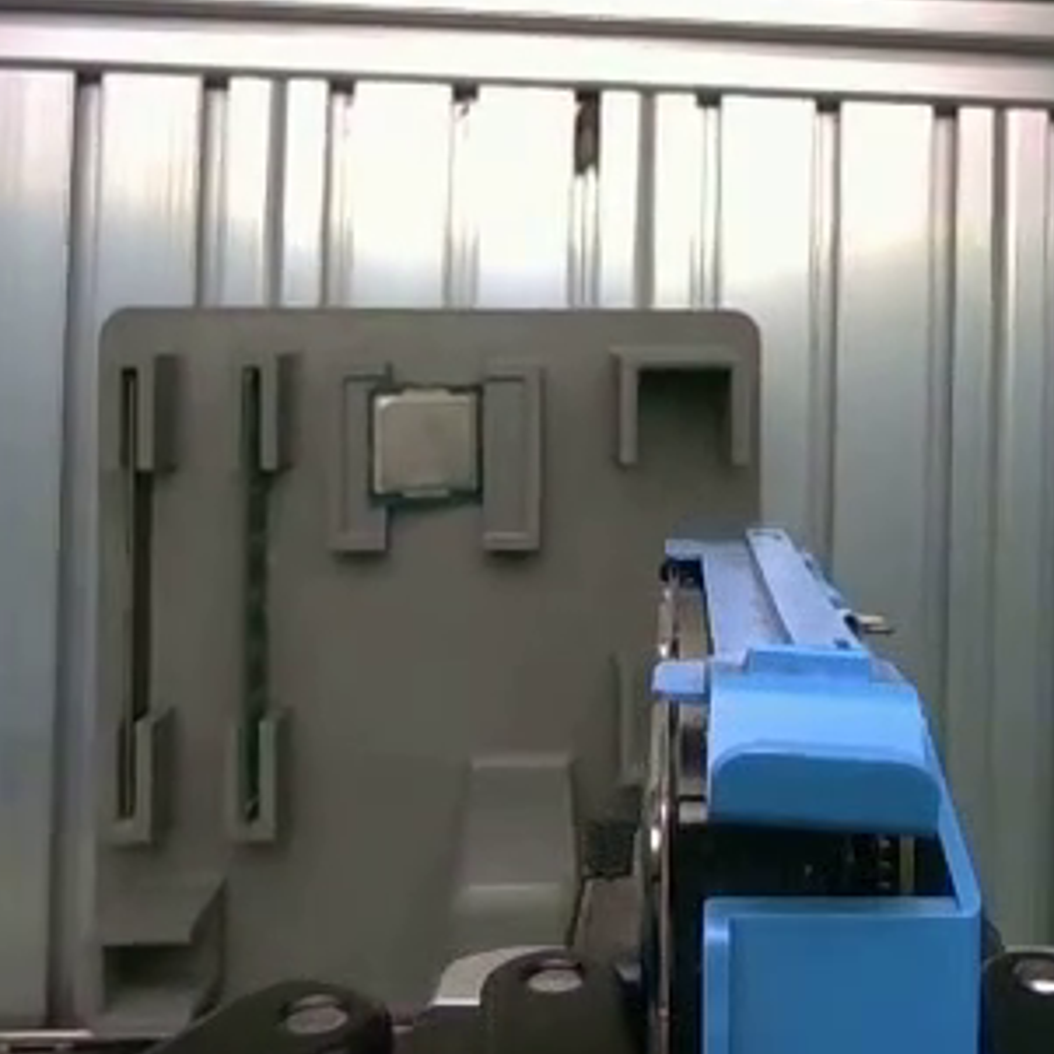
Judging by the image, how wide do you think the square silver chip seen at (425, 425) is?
32 millimeters
